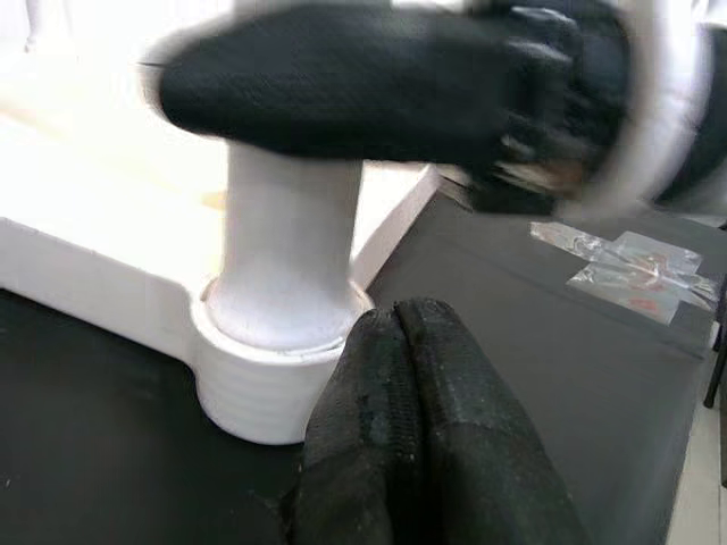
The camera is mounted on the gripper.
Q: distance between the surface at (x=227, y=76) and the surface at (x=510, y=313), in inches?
roughly 9.0 inches
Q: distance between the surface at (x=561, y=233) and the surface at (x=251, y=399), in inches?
roughly 13.2 inches
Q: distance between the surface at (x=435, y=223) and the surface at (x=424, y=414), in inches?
roughly 12.9 inches
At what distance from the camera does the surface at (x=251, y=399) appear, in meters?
It's 0.151 meters away.
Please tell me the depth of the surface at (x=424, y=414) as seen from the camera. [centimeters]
The depth is 6.2 centimeters.
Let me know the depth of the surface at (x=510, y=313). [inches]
Estimated at 10.7 inches.
